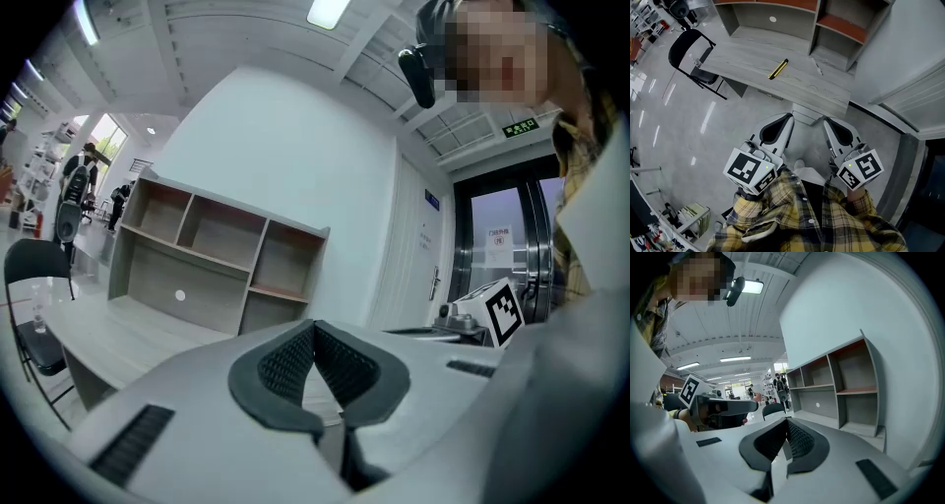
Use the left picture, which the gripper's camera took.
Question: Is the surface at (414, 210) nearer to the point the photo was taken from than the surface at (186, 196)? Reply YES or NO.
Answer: NO

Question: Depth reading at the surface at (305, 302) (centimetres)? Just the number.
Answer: 59.0

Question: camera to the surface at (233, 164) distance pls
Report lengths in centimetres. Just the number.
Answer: 61.9

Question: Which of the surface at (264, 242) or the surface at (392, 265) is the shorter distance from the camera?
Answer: surface at (264, 242)

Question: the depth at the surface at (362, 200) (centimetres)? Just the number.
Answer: 87.3

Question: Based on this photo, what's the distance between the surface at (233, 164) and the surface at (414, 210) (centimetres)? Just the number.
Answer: 134.8

